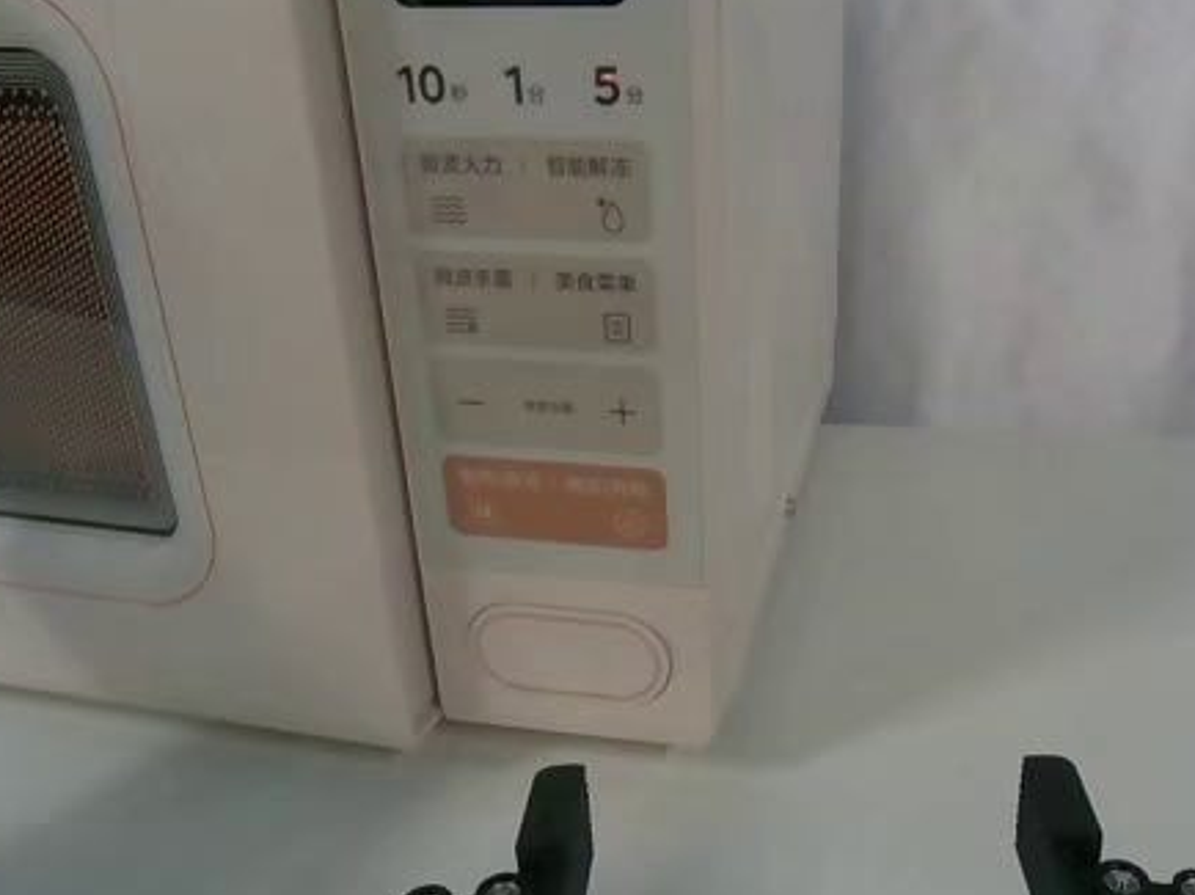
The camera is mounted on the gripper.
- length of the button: 6 cm
